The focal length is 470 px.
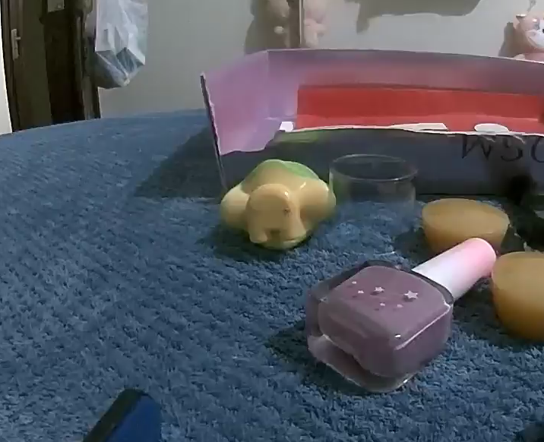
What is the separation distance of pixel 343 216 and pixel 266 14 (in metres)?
1.329

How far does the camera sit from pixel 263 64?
424mm

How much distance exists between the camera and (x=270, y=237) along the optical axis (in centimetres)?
18.9

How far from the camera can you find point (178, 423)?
0.372 ft

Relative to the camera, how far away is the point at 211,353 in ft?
0.458

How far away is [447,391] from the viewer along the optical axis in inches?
4.54

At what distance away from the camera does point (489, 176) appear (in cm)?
23.6

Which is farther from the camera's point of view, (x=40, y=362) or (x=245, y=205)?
(x=245, y=205)

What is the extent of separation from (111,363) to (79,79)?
768 millimetres

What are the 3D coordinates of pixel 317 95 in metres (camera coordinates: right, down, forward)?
(0.041, -0.120, 0.433)

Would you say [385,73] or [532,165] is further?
[385,73]

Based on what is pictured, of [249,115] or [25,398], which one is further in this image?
[249,115]

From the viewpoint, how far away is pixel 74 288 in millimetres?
181

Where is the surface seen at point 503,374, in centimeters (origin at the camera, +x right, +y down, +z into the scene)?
(6.6, 4.4, 11.9)

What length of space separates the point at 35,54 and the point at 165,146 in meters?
0.627

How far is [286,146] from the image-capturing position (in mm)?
234

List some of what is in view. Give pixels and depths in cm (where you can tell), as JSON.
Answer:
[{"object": "shallow purple cardboard box", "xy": [453, 159], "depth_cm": 23.0}, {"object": "yellow-green turtle toy", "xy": [279, 209], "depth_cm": 18.3}, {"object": "purple nail-polish bottle", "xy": [381, 323], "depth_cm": 11.8}, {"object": "clear round cup", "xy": [374, 177]}]

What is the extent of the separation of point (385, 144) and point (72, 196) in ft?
0.649
